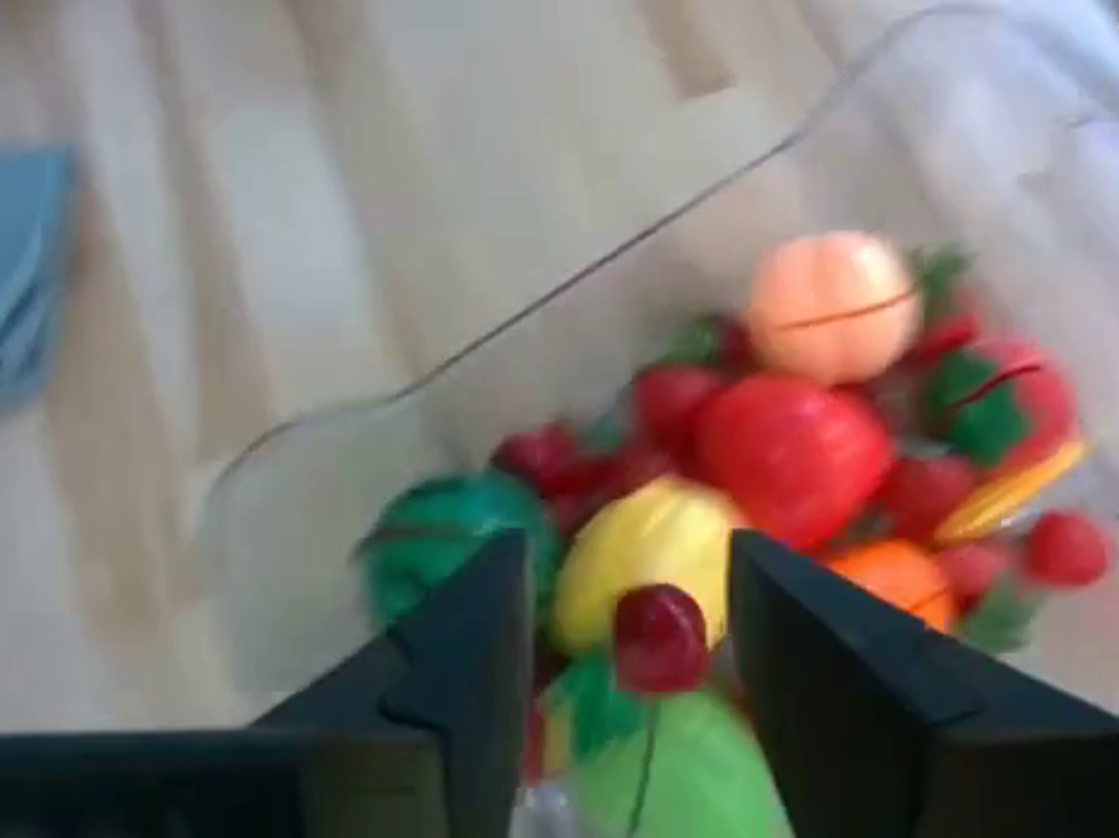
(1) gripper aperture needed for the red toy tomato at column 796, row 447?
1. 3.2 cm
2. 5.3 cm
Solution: 2
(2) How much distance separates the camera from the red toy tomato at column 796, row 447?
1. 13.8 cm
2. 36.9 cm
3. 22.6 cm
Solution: 3
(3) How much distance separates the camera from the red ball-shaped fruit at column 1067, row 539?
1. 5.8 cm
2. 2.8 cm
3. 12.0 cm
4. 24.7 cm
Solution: 4
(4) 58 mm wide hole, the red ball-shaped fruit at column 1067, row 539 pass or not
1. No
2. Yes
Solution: 2
